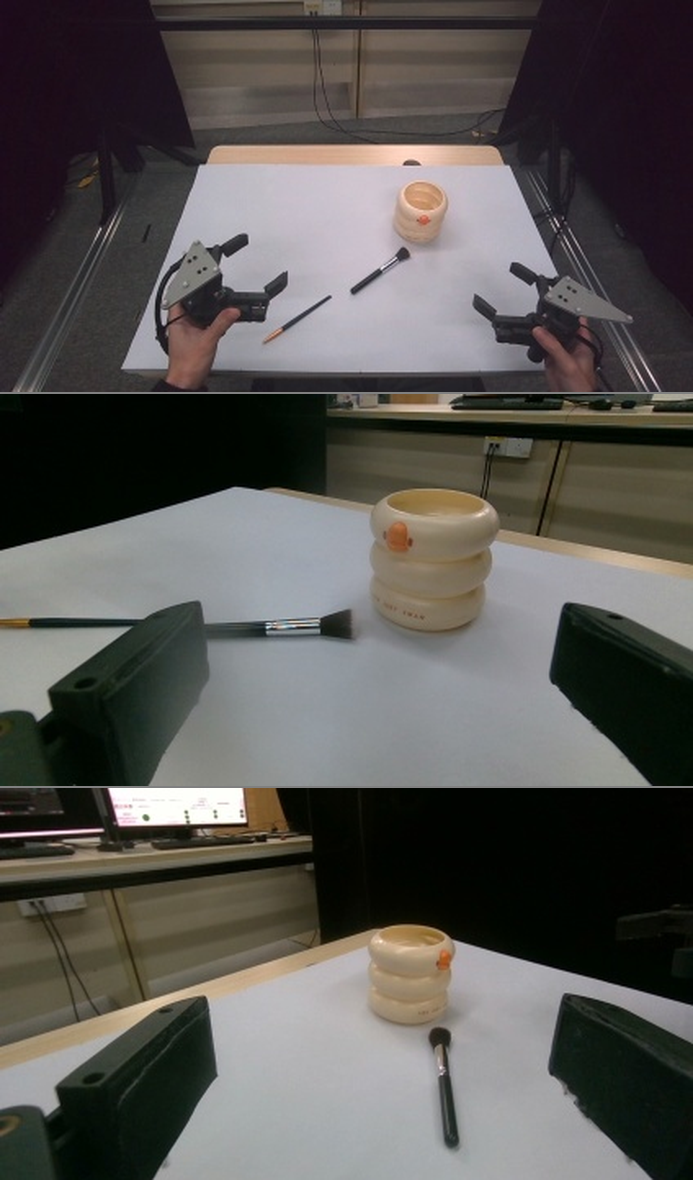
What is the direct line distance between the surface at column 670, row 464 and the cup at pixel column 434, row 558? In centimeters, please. The distance is about 137.2 cm.
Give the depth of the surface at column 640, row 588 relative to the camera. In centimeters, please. Approximately 34.9 cm.
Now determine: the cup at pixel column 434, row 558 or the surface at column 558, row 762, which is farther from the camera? That's the cup at pixel column 434, row 558.
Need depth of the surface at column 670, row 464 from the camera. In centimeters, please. It's 113.8 cm away.
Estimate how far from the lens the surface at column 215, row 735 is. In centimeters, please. I'd say 21.5 cm.
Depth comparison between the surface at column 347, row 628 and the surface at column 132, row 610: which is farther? The more distant is the surface at column 132, row 610.
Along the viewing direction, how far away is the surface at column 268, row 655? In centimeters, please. Close to 27.9 cm.
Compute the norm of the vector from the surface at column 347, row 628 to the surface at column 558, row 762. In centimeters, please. Estimated: 16.2 cm.
